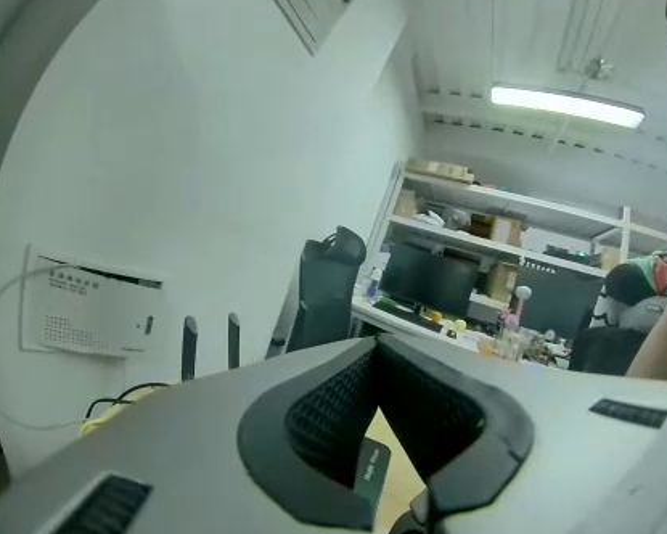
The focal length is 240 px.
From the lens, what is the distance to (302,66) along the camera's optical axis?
0.597 metres

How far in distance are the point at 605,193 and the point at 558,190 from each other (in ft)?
1.765

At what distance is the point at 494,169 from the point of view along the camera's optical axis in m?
2.156

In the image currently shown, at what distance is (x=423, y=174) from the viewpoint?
71.03 inches

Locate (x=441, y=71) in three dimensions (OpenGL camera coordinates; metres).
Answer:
(0.929, 1.750, -1.589)

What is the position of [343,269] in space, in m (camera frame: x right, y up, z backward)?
(0.048, -0.014, -1.257)

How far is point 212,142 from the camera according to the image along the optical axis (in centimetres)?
51.7

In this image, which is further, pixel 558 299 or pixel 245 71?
pixel 558 299

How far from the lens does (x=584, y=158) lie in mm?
1561

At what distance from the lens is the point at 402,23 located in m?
0.860

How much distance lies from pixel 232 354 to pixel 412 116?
2.370 meters

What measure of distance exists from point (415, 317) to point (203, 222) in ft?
4.271

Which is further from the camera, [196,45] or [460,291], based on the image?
[460,291]

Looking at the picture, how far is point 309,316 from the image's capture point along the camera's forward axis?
1.054 meters

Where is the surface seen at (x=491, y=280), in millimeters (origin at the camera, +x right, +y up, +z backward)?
(1262, -159, -1741)

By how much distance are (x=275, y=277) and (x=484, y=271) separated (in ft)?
6.514

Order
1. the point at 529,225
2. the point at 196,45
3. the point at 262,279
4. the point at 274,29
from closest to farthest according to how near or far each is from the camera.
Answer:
the point at 196,45 < the point at 274,29 < the point at 262,279 < the point at 529,225

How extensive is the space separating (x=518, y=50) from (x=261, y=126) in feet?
6.566

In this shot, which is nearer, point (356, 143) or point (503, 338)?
point (503, 338)

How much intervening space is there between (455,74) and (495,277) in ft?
6.058

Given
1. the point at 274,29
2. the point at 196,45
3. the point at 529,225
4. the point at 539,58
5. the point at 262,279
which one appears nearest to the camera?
the point at 196,45

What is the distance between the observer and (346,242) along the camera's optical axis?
1184 mm

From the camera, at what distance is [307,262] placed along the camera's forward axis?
1.006 metres
